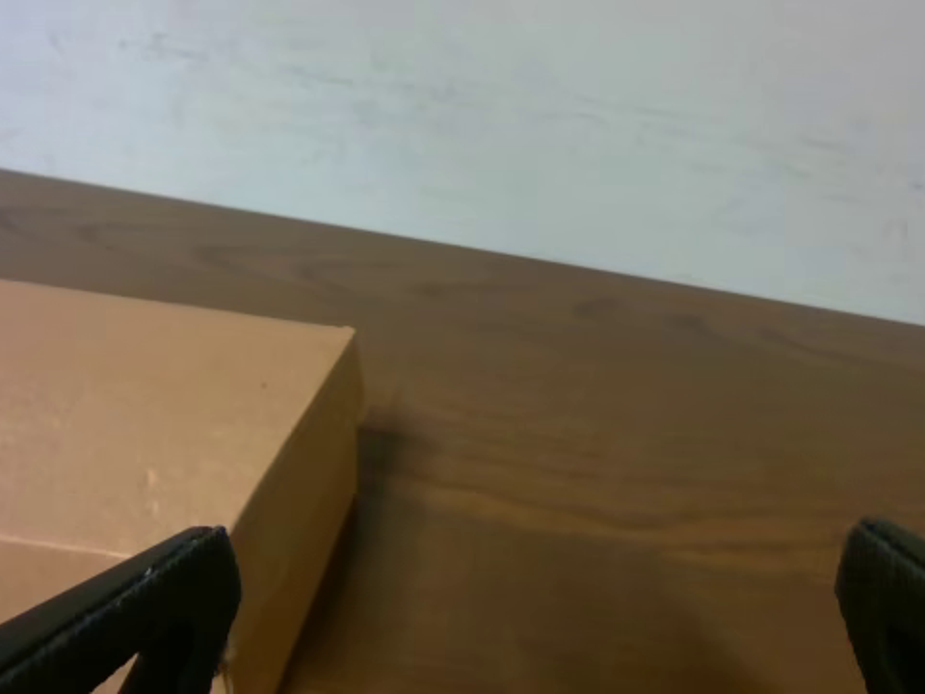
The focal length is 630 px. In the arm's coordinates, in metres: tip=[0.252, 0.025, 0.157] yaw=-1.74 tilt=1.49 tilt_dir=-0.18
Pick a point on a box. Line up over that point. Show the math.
Box: pixel (133, 421)
Spot straight below the gripper: below the image
Offset right in the image ≈ -0.124 m
Offset up in the image ≈ 0.095 m
Image right, in the arm's axes = (cos(yaw), sin(yaw)) = (cos(-1.74), sin(-1.74)) = (-0.168, -0.986)
Image up, in the arm's axes = (-sin(yaw), cos(yaw)) = (0.986, -0.168)
Move = offset right × image right + offset up × image up = -0.124 × (-0.168, -0.986) + 0.095 × (0.986, -0.168) = (0.115, 0.106) m
Goal = tip + move = (0.252, 0.025) + (0.115, 0.106) = (0.367, 0.131) m
Length of the move = √(0.115² + 0.106²) = 0.156 m
Lined up before moving (within 0.02 m)? 0.156 ≥ 0.02, so no
